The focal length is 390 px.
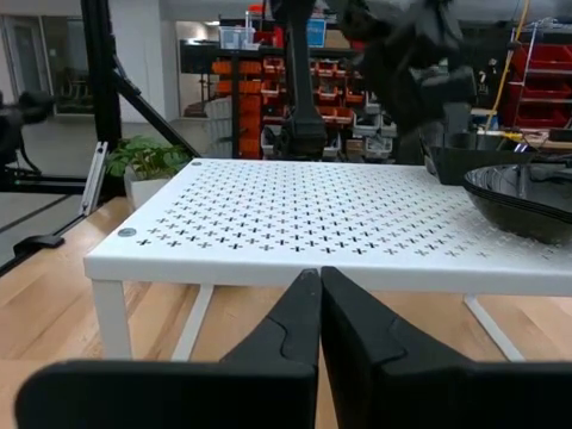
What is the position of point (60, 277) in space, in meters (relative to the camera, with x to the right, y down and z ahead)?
(-0.280, 0.078, 0.471)

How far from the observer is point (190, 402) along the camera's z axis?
1.36 inches

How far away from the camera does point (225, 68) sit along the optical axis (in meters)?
2.673

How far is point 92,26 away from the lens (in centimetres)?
65.2

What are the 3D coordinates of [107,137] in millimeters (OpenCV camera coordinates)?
(-341, -147, 733)

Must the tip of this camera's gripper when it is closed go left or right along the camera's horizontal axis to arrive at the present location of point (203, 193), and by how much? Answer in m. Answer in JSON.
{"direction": "left", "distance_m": 0.071}

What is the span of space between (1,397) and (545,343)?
19.10 inches

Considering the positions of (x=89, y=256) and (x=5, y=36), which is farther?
(x=5, y=36)

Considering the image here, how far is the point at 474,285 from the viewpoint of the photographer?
0.624 feet

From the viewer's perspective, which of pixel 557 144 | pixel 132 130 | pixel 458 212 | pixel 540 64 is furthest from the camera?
pixel 540 64

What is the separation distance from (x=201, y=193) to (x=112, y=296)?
0.380 ft

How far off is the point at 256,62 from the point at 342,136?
0.782m

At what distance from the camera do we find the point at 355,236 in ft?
0.729

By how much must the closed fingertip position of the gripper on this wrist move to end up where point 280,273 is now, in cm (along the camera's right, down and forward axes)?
(-1.1, 0.9, 8.0)

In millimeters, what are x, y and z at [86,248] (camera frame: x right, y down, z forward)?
(-289, 49, 552)

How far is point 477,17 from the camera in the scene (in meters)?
3.765

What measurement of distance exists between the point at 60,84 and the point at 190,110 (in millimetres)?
1347

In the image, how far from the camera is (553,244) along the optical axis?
0.709ft

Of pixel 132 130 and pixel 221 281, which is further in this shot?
pixel 132 130

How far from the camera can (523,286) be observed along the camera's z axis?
0.189 m

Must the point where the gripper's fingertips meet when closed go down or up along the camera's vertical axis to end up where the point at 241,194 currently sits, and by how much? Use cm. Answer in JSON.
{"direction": "up", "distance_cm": 3.4}

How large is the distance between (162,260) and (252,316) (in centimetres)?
23.9

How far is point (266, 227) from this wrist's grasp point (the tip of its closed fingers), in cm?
12.4

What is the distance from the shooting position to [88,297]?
0.431 meters

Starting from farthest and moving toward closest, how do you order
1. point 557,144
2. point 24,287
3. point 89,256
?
point 557,144 > point 24,287 > point 89,256

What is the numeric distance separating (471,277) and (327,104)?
8.747 ft

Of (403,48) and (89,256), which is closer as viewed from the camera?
(89,256)
